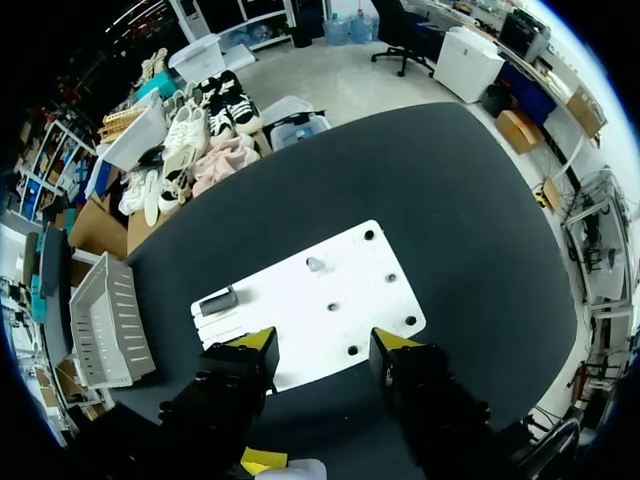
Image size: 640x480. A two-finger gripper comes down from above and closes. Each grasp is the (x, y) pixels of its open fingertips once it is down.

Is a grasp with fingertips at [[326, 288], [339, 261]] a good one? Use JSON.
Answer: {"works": false, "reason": "slips"}

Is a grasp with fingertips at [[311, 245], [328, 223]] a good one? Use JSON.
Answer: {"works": false, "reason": "misses"}

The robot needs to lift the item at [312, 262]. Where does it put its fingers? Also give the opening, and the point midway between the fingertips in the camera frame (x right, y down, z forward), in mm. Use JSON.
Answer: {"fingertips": [[311, 280], [323, 254]], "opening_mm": 35, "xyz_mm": [-9, 20, 255]}

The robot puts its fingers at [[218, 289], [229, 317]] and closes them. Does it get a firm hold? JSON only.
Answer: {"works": true}

